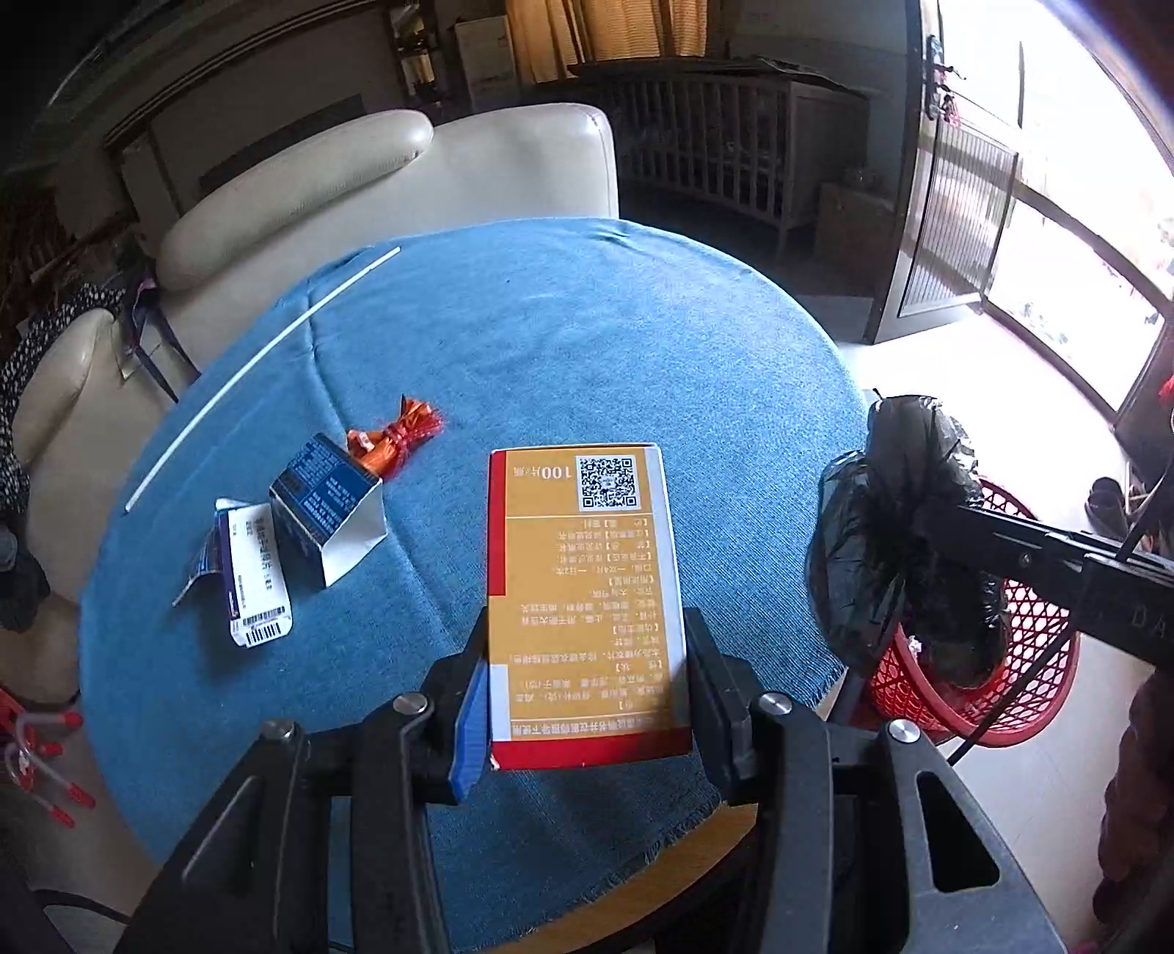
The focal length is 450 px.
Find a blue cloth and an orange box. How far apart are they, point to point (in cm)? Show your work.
Blue cloth: at (540, 329), depth: about 38.4 cm
Orange box: at (588, 680), depth: about 9.4 cm
Difference in the image plane: about 20.1 cm
Depth difference = 38.4 - 9.4 = 29.0 cm
Straight-line distance = sqrt(difference in the image plane^2 + depth difference^2) = sqrt(20.1^2 + 29.0^2) = 35.3 cm
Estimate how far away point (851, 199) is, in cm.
126.0
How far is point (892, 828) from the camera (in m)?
0.043
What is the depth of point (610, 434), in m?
0.297
